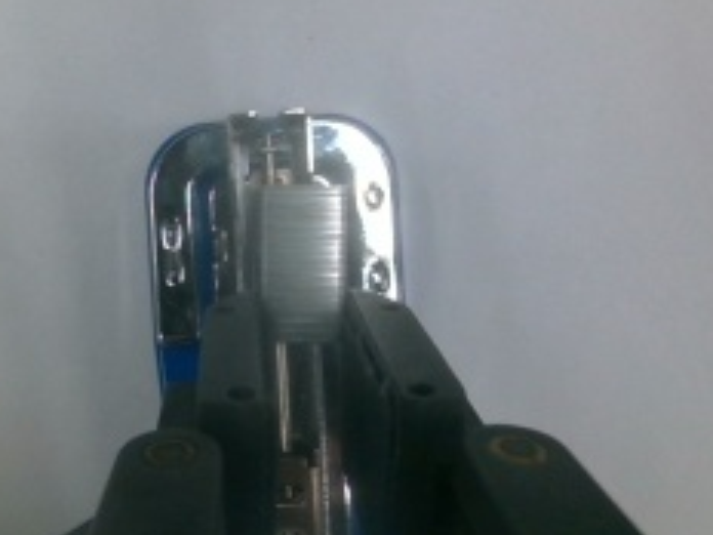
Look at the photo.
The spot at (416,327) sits 3.7 in from the camera.
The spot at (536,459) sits 2.8 in from the camera.
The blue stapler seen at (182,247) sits 5.5 in from the camera.
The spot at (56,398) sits 5.9 in from the camera.
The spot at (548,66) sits 6.7 in from the camera.
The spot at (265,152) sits 4.7 in from the camera.
